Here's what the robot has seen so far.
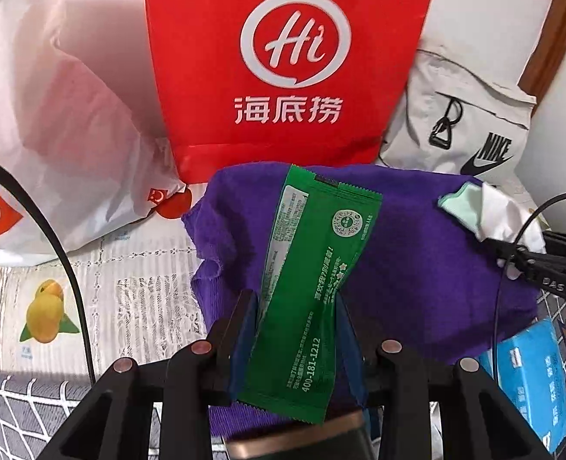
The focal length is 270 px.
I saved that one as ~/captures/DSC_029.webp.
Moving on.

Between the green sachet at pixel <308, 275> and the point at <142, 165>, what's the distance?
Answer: 199 millimetres
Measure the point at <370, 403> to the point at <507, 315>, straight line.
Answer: 257 millimetres
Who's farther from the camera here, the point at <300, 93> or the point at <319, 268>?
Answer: the point at <300, 93>
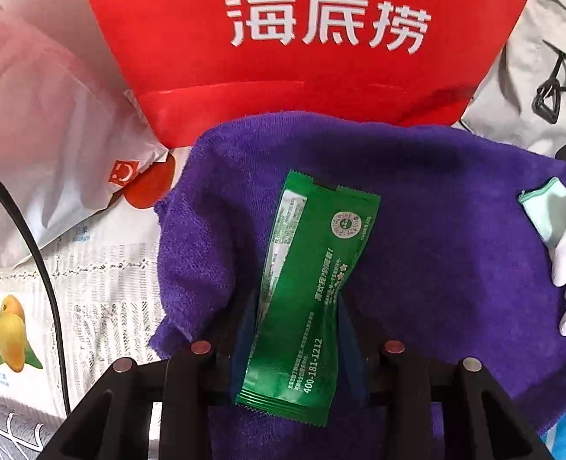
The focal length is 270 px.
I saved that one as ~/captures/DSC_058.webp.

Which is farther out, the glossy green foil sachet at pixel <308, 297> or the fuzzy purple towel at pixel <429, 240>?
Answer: the fuzzy purple towel
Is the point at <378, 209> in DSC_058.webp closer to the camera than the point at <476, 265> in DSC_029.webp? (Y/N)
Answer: Y
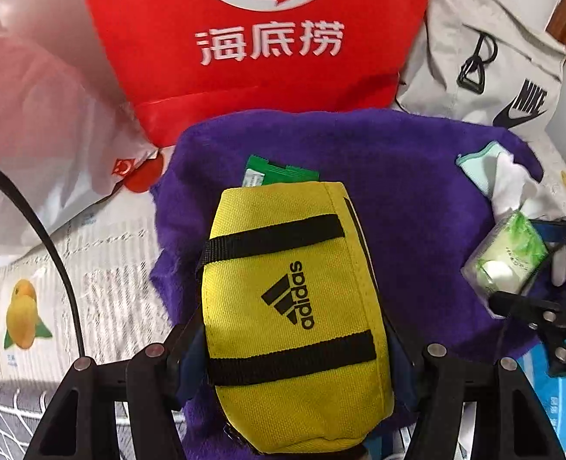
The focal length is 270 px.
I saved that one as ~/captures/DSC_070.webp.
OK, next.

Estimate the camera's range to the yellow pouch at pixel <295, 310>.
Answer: 89 millimetres
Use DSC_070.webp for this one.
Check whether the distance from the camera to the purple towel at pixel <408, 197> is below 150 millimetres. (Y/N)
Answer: N
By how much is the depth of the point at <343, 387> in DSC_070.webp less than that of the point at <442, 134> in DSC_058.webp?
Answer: 62 millimetres
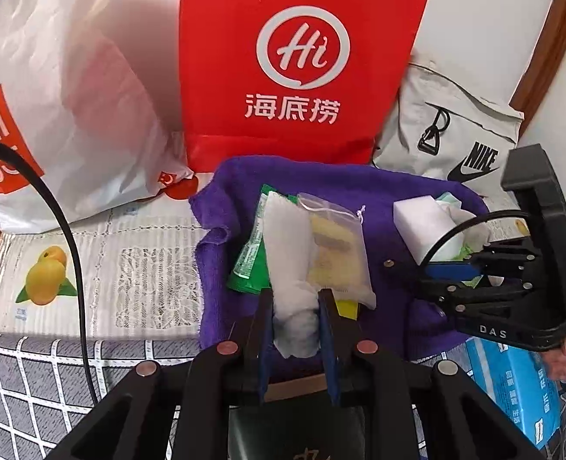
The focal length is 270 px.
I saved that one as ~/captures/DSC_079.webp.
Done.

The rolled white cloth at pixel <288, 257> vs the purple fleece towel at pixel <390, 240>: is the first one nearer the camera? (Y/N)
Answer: Y
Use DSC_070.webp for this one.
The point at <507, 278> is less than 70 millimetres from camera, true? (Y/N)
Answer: N
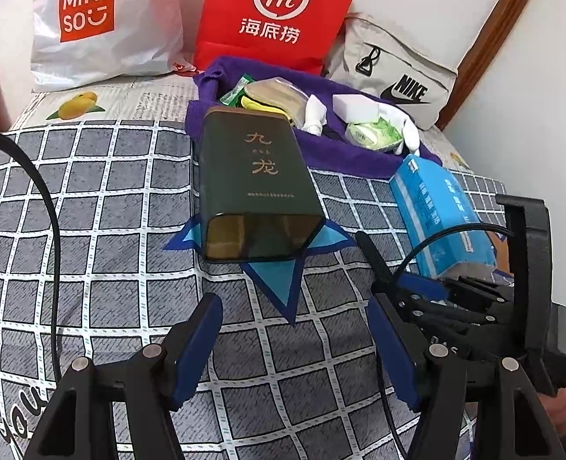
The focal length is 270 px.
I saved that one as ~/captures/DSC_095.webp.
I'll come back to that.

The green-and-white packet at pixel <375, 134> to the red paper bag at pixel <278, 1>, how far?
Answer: 260 millimetres
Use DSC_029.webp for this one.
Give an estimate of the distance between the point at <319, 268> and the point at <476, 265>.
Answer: 241 millimetres
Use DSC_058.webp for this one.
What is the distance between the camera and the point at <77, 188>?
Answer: 123 millimetres
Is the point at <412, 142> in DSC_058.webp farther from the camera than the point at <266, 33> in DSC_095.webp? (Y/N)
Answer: N
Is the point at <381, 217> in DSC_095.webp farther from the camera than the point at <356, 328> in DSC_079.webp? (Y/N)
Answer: Y
